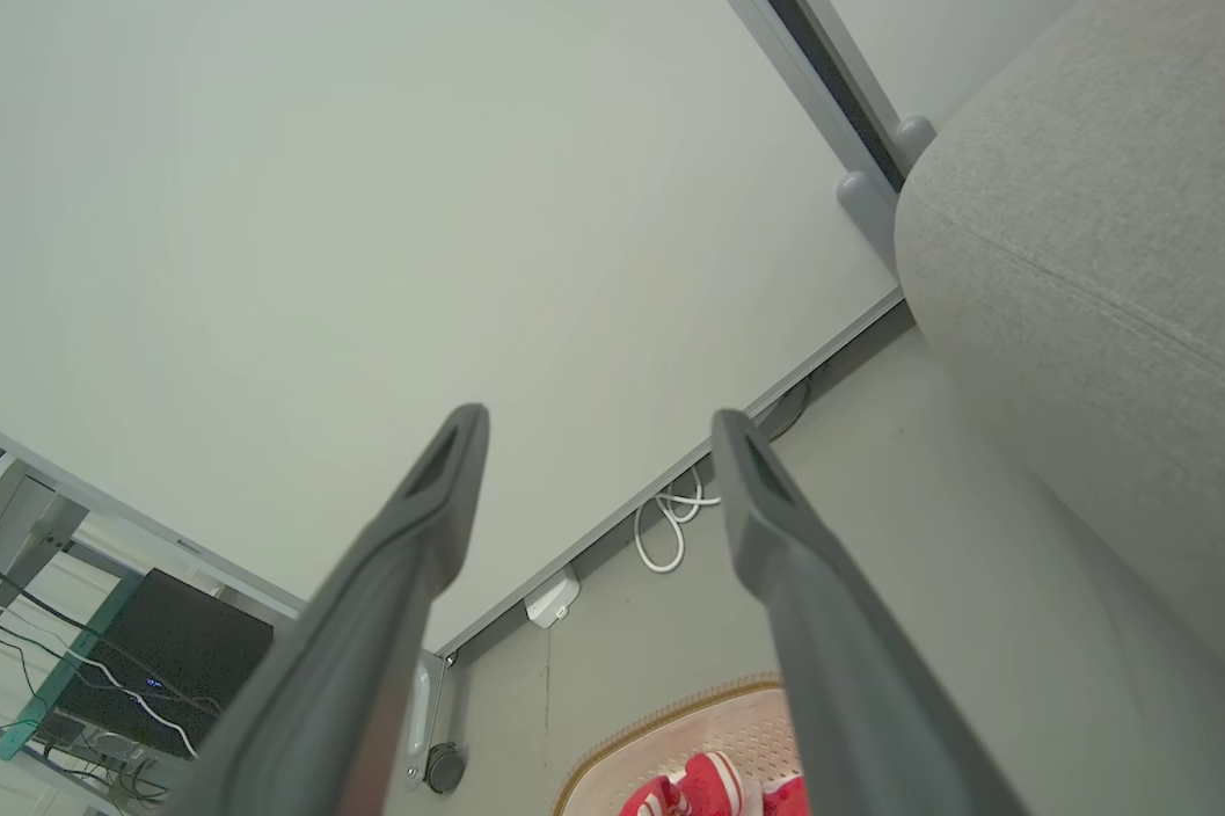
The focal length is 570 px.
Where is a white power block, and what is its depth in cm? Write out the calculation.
Position in the image: (549, 599)
Endpoints: (531, 619), (577, 579)
Size in the image = sqrt((577 - 531)^2 + (619 - 579)^2) = 61 px
True size ≈ 9.8 cm
Distance from the camera = focal length * true size / size in the image = 570 * 9.8 / 61 = 91.6 cm
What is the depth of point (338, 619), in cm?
6.5
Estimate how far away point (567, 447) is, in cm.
77.1
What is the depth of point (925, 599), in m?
0.527
